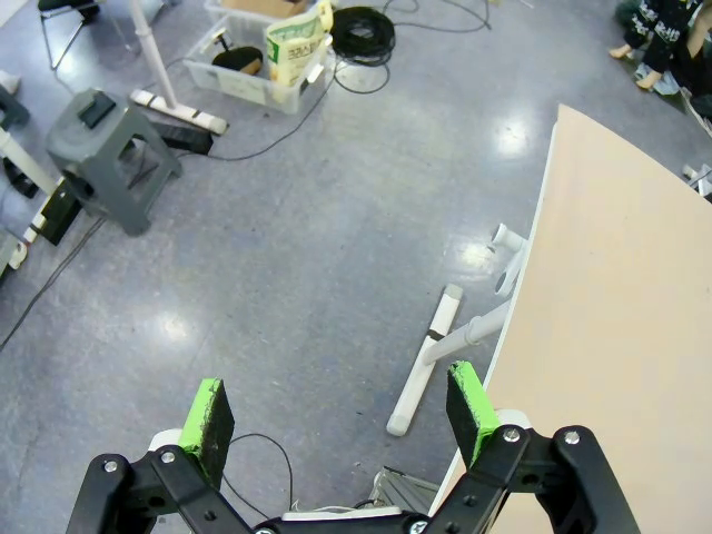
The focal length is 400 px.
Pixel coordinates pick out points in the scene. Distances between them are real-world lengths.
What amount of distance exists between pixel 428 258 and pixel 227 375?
2.581ft

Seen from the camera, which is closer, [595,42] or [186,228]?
[186,228]

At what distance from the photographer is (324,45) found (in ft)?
4.627

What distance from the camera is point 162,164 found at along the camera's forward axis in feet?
4.458

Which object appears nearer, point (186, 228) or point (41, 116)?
point (186, 228)

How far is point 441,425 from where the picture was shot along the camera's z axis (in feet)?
3.993

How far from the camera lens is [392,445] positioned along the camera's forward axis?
46.94 inches

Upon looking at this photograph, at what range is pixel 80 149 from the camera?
103.0 centimetres

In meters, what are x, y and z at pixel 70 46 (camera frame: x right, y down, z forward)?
(-1.786, -1.420, 1.777)

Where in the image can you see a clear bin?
(250, 61)

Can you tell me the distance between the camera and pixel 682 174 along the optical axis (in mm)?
1664

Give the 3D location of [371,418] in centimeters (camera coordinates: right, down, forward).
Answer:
(4.8, 46.1, 121.8)

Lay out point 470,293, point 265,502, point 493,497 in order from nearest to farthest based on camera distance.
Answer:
point 493,497 → point 265,502 → point 470,293

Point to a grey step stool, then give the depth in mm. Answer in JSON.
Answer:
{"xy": [112, 156], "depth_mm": 1099}

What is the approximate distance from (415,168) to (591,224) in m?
1.115

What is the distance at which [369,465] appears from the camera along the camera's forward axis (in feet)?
3.838

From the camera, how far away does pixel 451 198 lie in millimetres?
1469

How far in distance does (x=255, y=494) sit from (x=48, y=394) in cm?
88.5

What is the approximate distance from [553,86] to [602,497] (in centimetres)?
215.9
